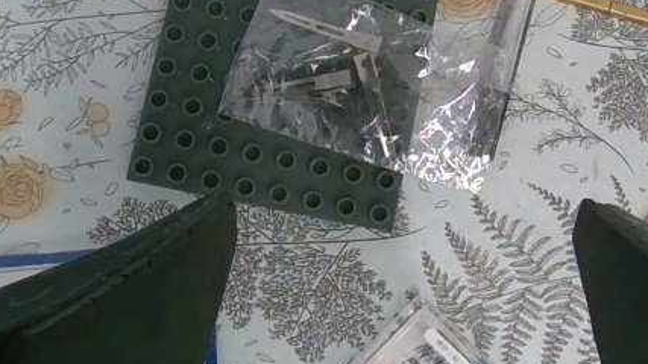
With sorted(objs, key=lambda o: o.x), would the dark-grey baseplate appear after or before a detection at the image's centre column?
Before.
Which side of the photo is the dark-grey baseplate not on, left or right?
Right.
